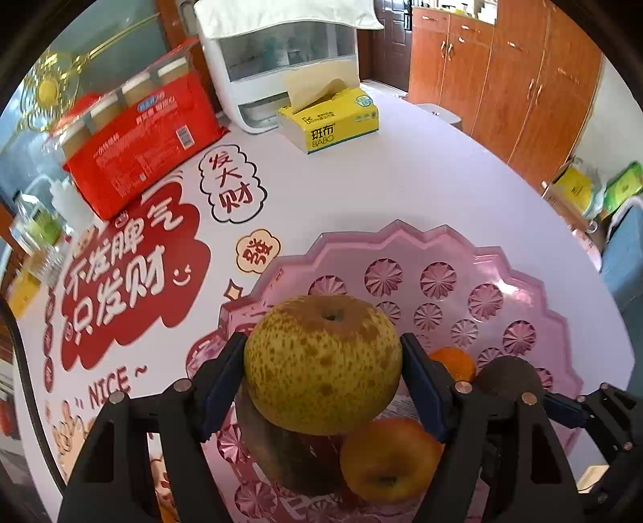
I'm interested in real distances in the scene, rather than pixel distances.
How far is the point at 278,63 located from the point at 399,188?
0.280 meters

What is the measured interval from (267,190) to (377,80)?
3049 millimetres

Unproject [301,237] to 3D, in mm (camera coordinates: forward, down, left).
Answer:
(255, -37, 19)

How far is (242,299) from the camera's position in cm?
14.9

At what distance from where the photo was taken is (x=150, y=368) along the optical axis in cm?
19.5

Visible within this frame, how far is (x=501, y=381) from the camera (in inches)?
4.21

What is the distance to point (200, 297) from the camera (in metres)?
0.231

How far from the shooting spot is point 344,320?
0.094 metres

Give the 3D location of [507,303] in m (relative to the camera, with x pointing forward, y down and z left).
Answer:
(0.145, 0.023, -0.140)

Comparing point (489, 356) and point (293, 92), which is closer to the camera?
point (489, 356)

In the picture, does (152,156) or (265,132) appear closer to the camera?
(152,156)

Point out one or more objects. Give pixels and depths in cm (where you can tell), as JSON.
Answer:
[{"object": "orange", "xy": [452, 362], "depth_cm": 14.0}, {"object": "speckled yellow-brown pear", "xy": [322, 362], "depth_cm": 7.9}, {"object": "white appliance", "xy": [281, 60]}, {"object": "pink fruit bowl", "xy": [462, 250], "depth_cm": 15.7}, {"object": "apple", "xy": [386, 459], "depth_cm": 10.1}, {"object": "yellow tissue box", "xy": [330, 121], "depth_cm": 29.5}]

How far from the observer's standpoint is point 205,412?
0.063m

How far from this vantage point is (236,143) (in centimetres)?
37.4

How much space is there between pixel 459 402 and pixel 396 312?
117 millimetres

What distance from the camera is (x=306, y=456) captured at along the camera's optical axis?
117mm

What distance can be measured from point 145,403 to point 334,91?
15.96 inches

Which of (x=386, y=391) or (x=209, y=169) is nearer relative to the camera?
(x=386, y=391)
